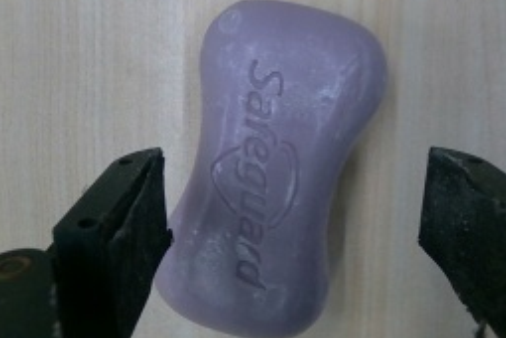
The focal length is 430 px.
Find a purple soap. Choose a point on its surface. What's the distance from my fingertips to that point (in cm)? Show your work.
Where the fingertips would meet: pixel (296, 174), depth ≈ 11.4 cm
Purple soap: pixel (276, 169), depth ≈ 10.8 cm
Forward = object depth − fingertip depth = 10.8 − 11.4 = -0.6 cm
Right of the fingertips ≈ -0.5 cm
Down from the fingertips ≈ -0.1 cm
Straight-line distance = √(forward² + right² + down²) = √((-0.6)² + (-0.5)² + (-0.1)²) = 0.8 cm
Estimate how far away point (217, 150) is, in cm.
11.1
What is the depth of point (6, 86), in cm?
14.8
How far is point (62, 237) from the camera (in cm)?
6.6
